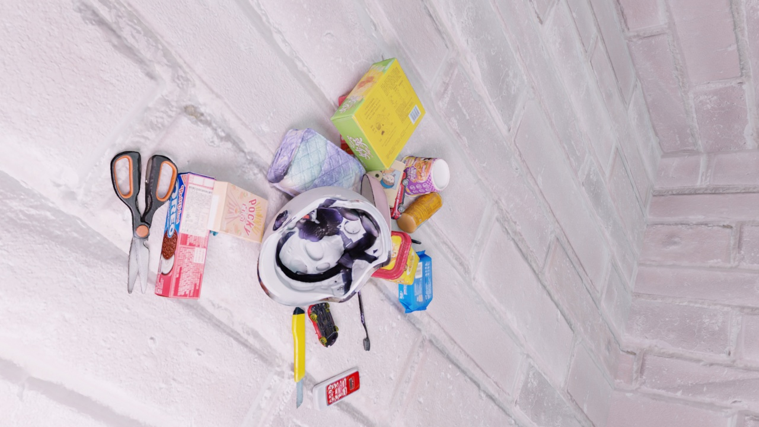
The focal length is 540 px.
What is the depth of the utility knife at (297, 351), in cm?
111.3
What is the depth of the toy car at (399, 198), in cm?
133.0
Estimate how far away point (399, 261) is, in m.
1.224
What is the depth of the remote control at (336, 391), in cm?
119.8
